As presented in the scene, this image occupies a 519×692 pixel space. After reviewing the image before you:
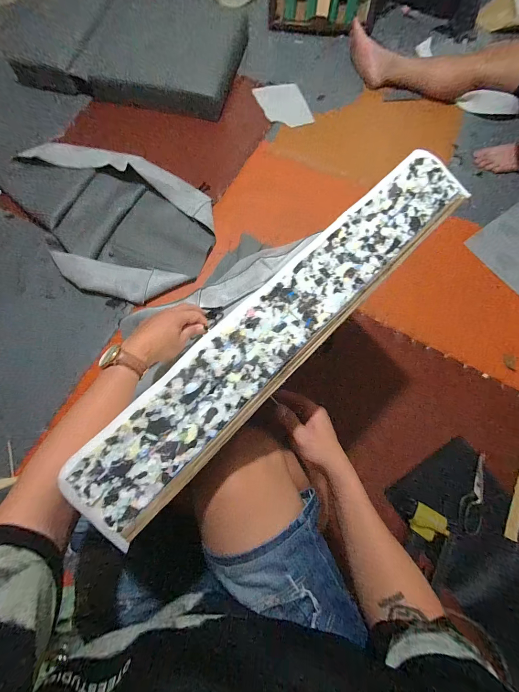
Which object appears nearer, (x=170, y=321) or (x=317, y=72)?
(x=170, y=321)

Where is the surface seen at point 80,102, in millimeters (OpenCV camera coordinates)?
(-716, -973, 1144)

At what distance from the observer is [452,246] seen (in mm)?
961

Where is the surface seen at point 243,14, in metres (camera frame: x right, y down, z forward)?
(-0.070, -1.456, 1.256)

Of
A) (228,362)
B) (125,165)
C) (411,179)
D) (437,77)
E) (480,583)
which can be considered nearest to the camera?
(228,362)

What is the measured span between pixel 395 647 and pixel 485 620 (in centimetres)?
64.2

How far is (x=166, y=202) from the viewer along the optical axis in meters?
0.949

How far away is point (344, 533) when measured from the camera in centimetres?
41.3

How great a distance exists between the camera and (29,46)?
1.143m

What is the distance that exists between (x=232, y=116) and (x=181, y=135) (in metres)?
0.216

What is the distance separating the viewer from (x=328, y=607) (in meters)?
0.362

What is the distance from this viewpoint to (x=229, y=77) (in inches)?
46.08

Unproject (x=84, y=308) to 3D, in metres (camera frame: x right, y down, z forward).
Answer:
(-0.518, -0.111, 0.846)

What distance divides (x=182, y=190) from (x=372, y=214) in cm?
76.6

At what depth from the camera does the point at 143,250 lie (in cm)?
91.5

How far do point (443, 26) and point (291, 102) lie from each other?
2.612ft

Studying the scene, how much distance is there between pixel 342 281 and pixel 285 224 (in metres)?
0.633

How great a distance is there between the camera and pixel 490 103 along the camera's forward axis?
1036 millimetres

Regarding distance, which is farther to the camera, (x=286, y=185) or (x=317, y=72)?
(x=317, y=72)

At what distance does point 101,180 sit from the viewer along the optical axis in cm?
95.9

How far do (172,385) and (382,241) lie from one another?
327 mm

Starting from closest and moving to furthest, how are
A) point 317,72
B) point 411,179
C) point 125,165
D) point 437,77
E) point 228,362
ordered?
point 228,362
point 411,179
point 125,165
point 437,77
point 317,72
